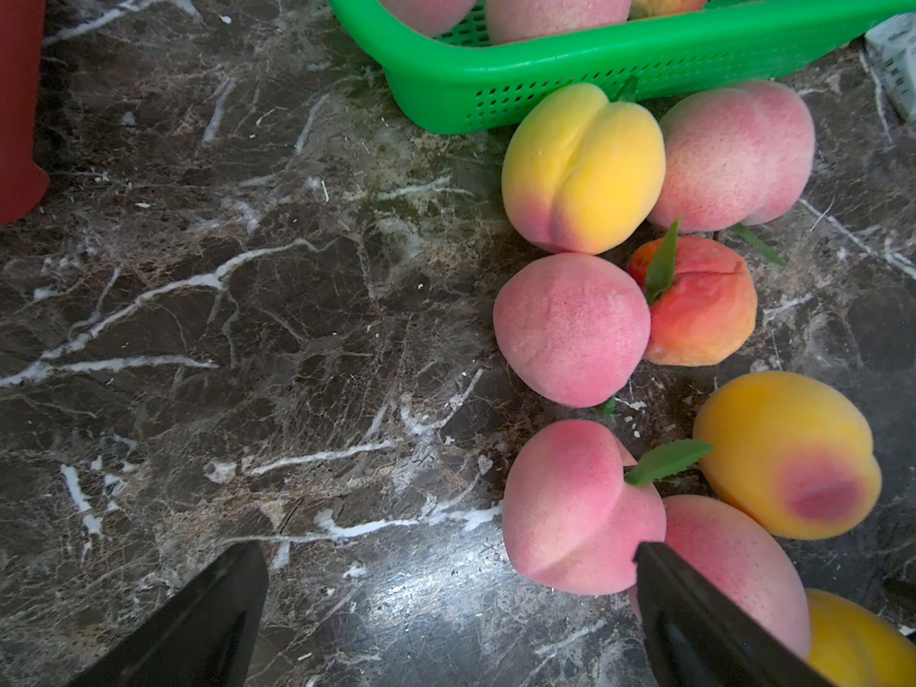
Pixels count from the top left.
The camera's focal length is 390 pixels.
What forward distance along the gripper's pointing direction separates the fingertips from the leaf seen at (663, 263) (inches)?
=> 5.3 in
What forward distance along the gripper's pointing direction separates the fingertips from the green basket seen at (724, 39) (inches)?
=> 5.7 in
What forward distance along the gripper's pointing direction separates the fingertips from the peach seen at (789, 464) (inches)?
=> 3.1 in
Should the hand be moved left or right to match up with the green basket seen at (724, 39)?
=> right
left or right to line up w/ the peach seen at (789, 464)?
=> right
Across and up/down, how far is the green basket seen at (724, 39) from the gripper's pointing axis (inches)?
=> right: 4.8 in, then up: 4.8 in
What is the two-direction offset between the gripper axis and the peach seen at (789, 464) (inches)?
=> right: 6.4 in, then down: 1.7 in
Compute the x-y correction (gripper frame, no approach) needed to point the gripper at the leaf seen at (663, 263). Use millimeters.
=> right: 113 mm, then up: 31 mm
